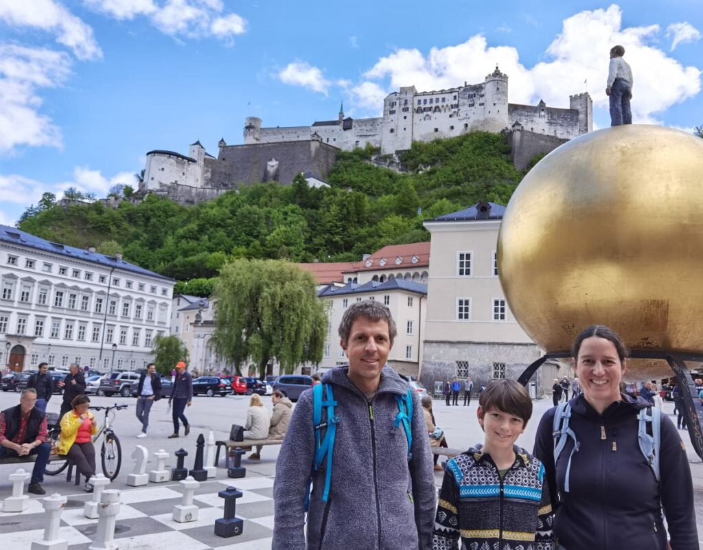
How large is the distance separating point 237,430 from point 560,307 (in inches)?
270

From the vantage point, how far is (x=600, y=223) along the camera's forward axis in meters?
4.55

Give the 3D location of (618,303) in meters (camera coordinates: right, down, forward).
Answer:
(2.29, 0.24, 4.53)

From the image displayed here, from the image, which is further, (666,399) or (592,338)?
(666,399)

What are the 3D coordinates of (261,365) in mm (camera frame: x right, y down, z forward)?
(-6204, 6276, 36469)

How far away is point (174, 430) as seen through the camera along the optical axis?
13641 millimetres

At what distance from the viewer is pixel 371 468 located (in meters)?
2.32

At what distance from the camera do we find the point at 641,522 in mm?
2238

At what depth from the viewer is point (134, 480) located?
7.65 meters

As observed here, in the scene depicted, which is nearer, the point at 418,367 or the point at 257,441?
the point at 257,441

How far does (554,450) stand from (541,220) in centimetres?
289

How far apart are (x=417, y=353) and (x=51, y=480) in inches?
1564

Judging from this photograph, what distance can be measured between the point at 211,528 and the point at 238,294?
31.1m

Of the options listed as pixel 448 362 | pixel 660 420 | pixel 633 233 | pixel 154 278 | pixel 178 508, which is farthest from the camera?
pixel 154 278

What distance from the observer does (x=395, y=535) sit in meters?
2.25

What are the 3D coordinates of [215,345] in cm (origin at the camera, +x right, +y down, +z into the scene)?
(-936, 483, 3634)

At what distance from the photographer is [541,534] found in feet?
7.80

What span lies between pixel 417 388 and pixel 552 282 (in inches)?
876

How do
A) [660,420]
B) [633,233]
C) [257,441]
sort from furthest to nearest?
[257,441]
[633,233]
[660,420]

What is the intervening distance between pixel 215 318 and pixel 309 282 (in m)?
7.14

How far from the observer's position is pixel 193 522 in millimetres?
5984

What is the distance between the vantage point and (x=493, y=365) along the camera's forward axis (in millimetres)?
32906

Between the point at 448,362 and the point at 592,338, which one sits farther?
the point at 448,362
